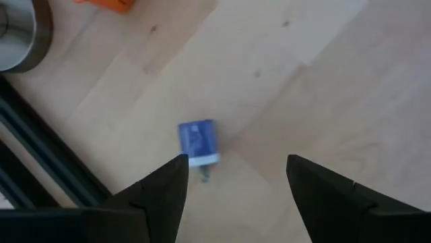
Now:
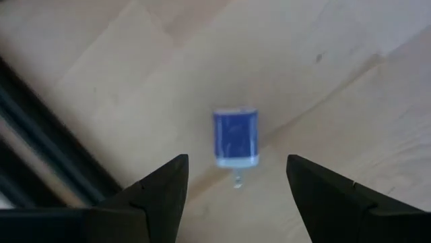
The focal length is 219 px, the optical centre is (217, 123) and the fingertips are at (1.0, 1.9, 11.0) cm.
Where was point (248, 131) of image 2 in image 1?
[205, 134]
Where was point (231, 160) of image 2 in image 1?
[196, 159]
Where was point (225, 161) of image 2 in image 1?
[192, 160]
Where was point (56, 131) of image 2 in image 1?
[66, 155]
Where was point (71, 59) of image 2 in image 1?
[78, 99]
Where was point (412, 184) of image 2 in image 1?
[360, 168]
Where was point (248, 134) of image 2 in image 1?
[206, 136]
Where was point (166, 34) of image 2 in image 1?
[145, 73]
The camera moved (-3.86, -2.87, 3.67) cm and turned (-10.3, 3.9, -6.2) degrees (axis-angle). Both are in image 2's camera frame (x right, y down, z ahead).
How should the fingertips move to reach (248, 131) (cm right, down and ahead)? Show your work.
Same point in image 1: (205, 134)
Lens distortion: small
Without the rotation = (205, 134) rotated by (10.3, -3.9, 6.2) degrees = (191, 92)
Shift in x = 191 - 248 = -57 px
Pixels from centre = 191 - 217 = -26 px
Depth = (focal length × move right - pixels from centre × move ahead) / shift = (219 × (-3.86) - (-26) × 3.67) / (-57) = (-845.34 - (-95.42)) / (-57) = -749.92 / (-57) = 13.2 cm
Right of the camera = (x - centre x) × depth / focal length = (248 - 217) × 13.2 / 219 = 1.9 cm
Down from the camera = (y - centre y) × depth / focal length = (131 - 123) × 13.2 / 219 = 0.5 cm
Offset = (right, down, depth) - fingertips = (1.9, 0.5, 13.2) - (1.0, 1.9, 11.0) = (0.9, -1.4, 2.2) cm
Would the fingertips close on that exact spot? no
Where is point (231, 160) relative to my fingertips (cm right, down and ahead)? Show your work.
Same point in image 1: (196, 159)
Lens distortion: small
Without the rotation = (196, 159) rotated by (10.3, -3.9, 6.2) degrees = (180, 116)
Shift in x = 180 - 231 = -51 px
Pixels from centre = 180 - 217 = -37 px
Depth = (focal length × move right - pixels from centre × move ahead) / shift = (219 × (-3.86) - (-37) × 3.67) / (-51) = (-845.34 - (-135.79)) / (-51) = -709.55 / (-51) = 13.9 cm
Right of the camera = (x - centre x) × depth / focal length = (231 - 217) × 13.9 / 219 = 0.9 cm
Down from the camera = (y - centre y) × depth / focal length = (160 - 123) × 13.9 / 219 = 2.3 cm
Offset = (right, down, depth) - fingertips = (0.9, 2.3, 13.9) - (1.0, 1.9, 11.0) = (-0.1, 0.4, 2.9) cm
Would the fingertips close on that exact spot? no
